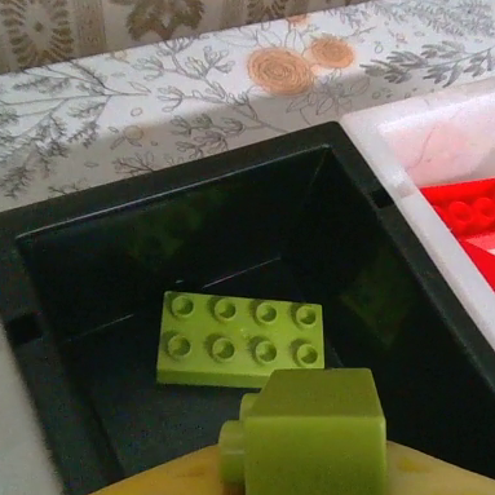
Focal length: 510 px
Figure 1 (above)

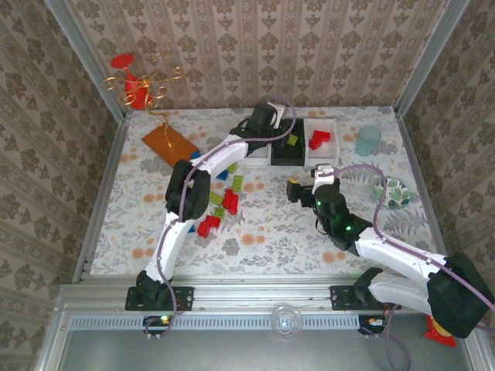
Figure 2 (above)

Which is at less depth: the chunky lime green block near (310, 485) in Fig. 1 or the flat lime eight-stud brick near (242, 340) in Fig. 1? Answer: the chunky lime green block
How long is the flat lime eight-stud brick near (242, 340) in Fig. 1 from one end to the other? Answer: 6.3 cm
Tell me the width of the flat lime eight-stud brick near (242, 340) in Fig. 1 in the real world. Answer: 3.4 cm
